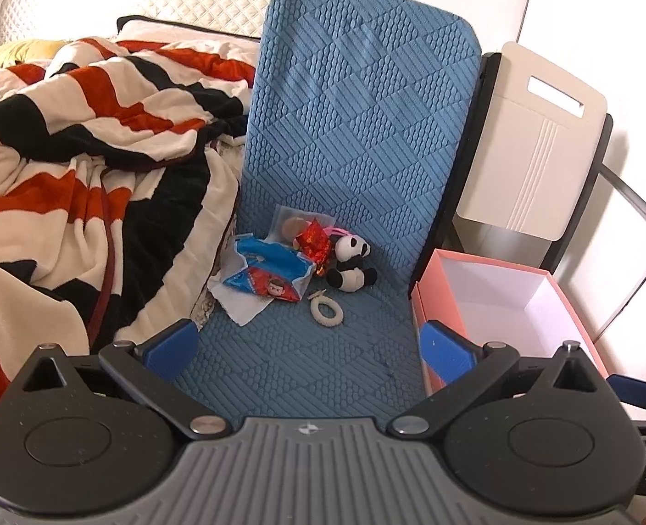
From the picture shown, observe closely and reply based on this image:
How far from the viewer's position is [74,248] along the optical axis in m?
0.309

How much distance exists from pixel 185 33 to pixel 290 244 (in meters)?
0.911

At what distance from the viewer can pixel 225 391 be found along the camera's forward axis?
432mm

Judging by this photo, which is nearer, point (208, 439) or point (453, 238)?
point (208, 439)

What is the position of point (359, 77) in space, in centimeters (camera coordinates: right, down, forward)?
(5.9, -28.7, 47.8)

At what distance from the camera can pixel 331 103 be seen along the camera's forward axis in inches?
19.84

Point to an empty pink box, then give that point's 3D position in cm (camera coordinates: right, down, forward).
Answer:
(441,285), at (19.9, 4.0, 55.5)

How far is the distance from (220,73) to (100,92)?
37.9cm

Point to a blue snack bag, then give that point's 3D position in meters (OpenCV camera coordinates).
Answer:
(267, 270), at (-0.094, 0.015, 0.576)

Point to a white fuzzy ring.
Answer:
(326,309)

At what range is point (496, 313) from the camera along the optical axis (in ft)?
2.228

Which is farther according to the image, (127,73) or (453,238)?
(453,238)

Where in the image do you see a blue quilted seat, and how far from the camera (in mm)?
(302, 367), 493 mm

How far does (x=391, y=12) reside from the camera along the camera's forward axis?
41.6 cm

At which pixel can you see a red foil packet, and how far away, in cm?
(314, 241), 60.7 cm

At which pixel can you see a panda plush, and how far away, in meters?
(350,263), 0.620 meters

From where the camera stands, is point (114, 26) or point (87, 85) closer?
point (87, 85)

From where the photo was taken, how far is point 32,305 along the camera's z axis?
0.208m

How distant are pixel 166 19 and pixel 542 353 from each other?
158.7cm

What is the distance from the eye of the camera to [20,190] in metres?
0.319

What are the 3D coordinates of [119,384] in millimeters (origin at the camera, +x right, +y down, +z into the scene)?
(-53, 33, 74)

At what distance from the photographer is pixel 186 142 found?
1.710ft

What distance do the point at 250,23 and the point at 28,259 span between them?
110.3cm
